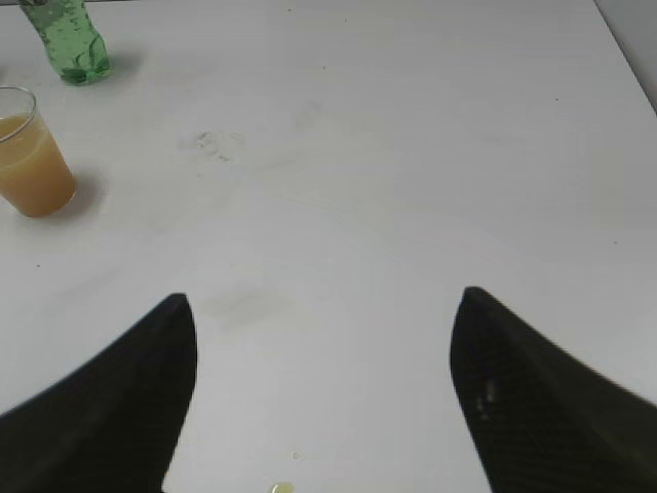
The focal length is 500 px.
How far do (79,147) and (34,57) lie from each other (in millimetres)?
187

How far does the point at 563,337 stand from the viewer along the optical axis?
35.1 cm

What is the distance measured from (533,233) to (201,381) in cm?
27.6

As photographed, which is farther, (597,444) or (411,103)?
(411,103)

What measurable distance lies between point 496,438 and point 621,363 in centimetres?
29.3

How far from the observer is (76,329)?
0.37m

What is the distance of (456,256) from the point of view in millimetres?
395

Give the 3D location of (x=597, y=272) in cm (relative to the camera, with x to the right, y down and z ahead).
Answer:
(20.1, 3.4, 38.1)

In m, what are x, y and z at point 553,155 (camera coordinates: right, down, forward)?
(0.201, -0.065, 0.458)

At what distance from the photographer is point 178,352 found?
0.346ft

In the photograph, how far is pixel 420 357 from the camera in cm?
34.5

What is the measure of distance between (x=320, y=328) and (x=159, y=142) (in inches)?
10.11

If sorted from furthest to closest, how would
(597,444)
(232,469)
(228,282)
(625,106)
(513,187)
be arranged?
(625,106)
(513,187)
(228,282)
(232,469)
(597,444)

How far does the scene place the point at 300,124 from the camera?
0.50 meters

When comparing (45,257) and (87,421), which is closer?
(87,421)

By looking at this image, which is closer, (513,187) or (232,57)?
(513,187)

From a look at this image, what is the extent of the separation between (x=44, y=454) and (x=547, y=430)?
0.07 metres

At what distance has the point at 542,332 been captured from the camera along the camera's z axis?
35.4 cm

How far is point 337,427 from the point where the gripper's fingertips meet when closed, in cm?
22.3

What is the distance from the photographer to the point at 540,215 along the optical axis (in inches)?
16.40

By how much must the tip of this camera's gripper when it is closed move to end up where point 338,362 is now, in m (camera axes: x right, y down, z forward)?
(0.006, 0.067, 0.225)

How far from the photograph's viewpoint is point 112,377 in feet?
0.27

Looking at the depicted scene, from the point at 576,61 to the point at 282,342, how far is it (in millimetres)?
433

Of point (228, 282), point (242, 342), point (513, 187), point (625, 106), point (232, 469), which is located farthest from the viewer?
point (625, 106)

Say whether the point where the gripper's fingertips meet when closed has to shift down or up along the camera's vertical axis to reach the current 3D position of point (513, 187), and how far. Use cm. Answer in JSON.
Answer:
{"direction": "up", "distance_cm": 6.0}

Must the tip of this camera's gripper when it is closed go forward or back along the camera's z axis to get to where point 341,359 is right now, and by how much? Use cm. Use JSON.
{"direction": "forward", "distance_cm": 22.5}

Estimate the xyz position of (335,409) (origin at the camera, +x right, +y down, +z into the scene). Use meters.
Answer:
(0.003, 0.117, 0.327)
